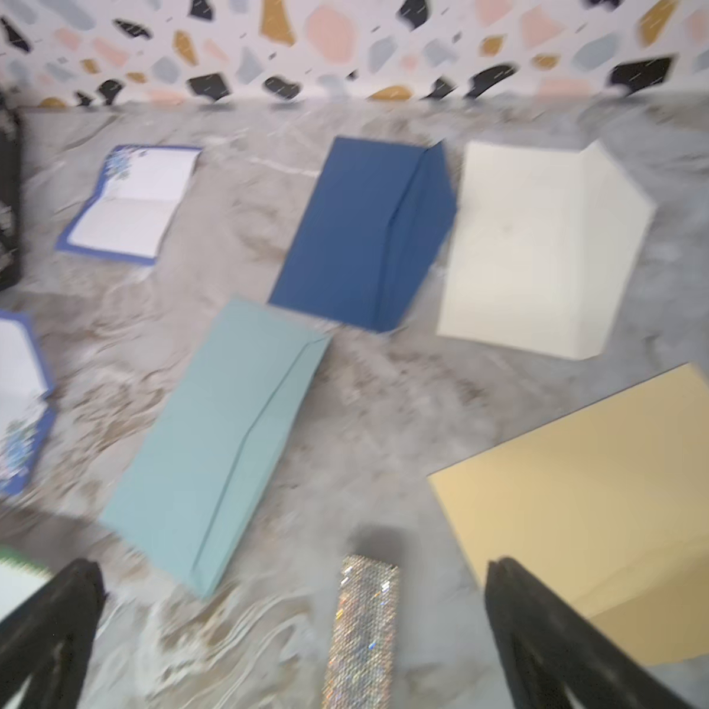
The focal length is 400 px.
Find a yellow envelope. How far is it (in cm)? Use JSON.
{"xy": [628, 510], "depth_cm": 27.4}
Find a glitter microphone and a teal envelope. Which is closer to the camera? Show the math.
Glitter microphone: at (361, 631), depth ≈ 24.3 cm
Teal envelope: at (223, 442), depth ≈ 34.0 cm
Compare the depths: 24.3 < 34.0
Closer to the camera: glitter microphone
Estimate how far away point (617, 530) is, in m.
0.271
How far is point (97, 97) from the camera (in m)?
0.573
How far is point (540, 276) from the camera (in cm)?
35.3
